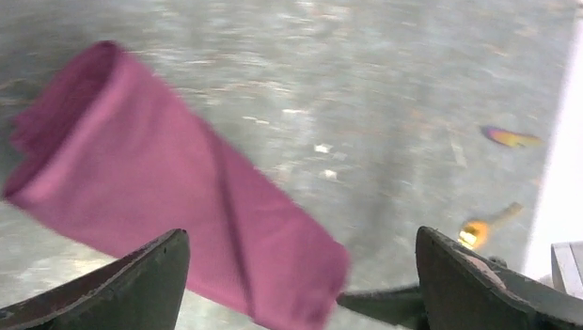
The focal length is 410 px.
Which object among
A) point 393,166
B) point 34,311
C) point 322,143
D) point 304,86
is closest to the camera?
point 34,311

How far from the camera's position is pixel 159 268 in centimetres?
11.7

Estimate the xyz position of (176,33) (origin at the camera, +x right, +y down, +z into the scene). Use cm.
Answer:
(-6.6, -7.5, 23.8)

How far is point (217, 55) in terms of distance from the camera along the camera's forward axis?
0.846ft

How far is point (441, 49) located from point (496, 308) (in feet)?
1.302

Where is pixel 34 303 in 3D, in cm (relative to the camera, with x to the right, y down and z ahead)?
(-5.2, 2.8, 8.2)

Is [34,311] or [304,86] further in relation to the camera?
[304,86]

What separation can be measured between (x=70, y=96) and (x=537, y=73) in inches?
26.31

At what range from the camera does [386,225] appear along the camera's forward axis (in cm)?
41.1

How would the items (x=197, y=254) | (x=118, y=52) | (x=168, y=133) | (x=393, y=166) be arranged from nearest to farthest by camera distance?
1. (x=118, y=52)
2. (x=168, y=133)
3. (x=197, y=254)
4. (x=393, y=166)

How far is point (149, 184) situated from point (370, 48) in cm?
22.6

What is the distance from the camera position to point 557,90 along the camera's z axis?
712mm

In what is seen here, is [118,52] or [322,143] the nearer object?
[118,52]

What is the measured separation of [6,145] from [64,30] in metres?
0.061

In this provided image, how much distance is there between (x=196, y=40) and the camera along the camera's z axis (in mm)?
248

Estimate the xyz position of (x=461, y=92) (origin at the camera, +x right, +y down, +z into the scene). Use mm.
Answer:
(200, -85, 474)

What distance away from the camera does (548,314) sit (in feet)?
0.223

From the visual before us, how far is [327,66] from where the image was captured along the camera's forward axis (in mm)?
323

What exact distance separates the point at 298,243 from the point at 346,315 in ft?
0.450

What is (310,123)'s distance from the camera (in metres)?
0.320

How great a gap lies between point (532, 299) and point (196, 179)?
19.3 centimetres

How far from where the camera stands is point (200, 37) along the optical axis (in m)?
0.249

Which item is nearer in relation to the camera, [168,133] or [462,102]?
[168,133]
